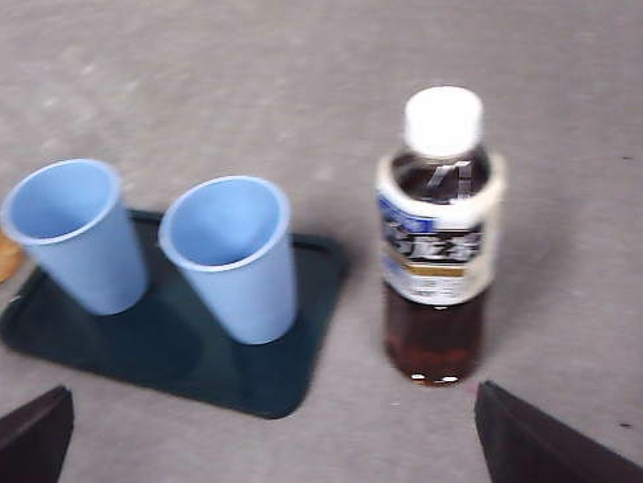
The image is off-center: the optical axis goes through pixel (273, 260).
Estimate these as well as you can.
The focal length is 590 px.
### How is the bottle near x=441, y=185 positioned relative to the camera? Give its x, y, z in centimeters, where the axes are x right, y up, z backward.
[7.6, 3.4, -27.1]

